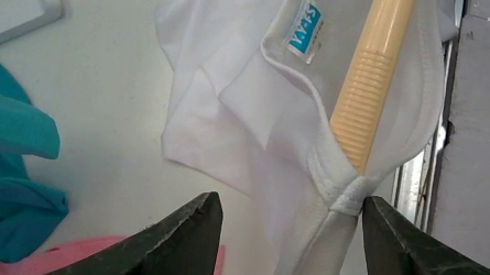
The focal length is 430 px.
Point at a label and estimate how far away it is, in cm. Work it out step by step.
Location: (307, 21)
Endpoints: (298, 55), (315, 5)
Span in the image = sqrt((315 - 298)^2 + (55 - 5)^2) = 53 px
Real span: about 2.4 cm
Depth = focal length * real span / span in the image = 430 * 2.4 / 53 = 19.5 cm
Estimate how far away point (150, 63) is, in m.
0.474
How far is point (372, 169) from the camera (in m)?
0.149
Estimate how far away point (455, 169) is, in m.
0.428
